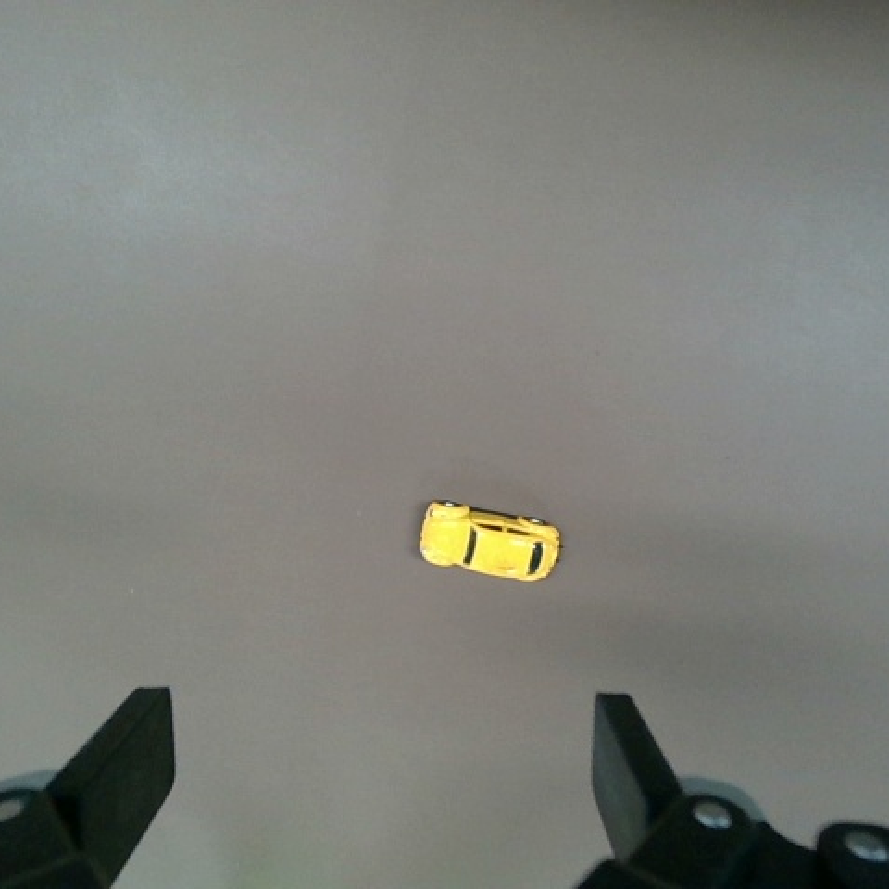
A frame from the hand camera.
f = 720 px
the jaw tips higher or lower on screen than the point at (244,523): lower
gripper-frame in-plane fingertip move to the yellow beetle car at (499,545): right: 2.4 inches, then down: 2.1 inches
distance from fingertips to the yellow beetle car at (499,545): 14.5 inches
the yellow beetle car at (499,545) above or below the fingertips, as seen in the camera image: above
